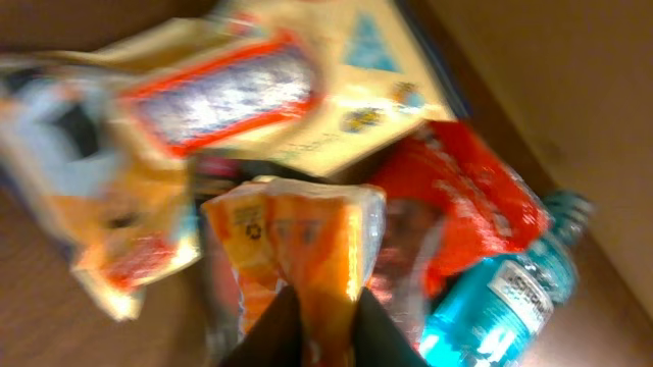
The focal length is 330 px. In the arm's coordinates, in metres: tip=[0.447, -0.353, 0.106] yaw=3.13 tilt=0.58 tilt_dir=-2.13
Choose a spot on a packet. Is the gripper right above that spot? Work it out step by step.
Packet: pixel (443, 171)
Where the gripper would land: (322, 303)
Error right in the image ≈ 0.099 m
Error up in the image ≈ 0.047 m
Image right, in the arm's axes = (cos(yaw), sin(yaw)) = (cos(3.13), sin(3.13)) = (-1.000, 0.012)
Image up, in the arm's axes = (-sin(yaw), cos(yaw)) = (-0.012, -1.000)
Move = error right * image right + error up * image up = 0.099 * (-1.000, 0.012) + 0.047 * (-0.012, -1.000) = (-0.100, -0.046) m
Goal = tip + move = (0.447, -0.353) + (-0.100, -0.046) = (0.347, -0.399) m
Distance to move = sqrt((-0.100)^2 + (-0.046)^2) = 0.110 m
Lined up (within 0.02 m)? 0.110 >= 0.02, so no
